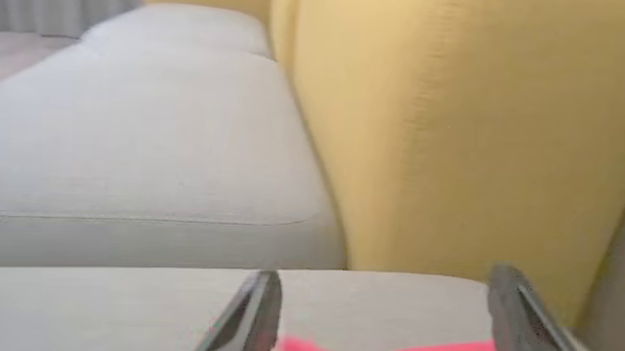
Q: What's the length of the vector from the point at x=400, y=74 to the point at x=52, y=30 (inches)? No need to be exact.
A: about 144 inches
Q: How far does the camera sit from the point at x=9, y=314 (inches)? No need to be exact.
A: about 13 inches
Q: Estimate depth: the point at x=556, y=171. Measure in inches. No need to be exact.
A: about 21 inches
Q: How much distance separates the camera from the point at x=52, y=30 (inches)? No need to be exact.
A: about 144 inches
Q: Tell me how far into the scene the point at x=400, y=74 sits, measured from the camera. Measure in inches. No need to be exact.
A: about 21 inches
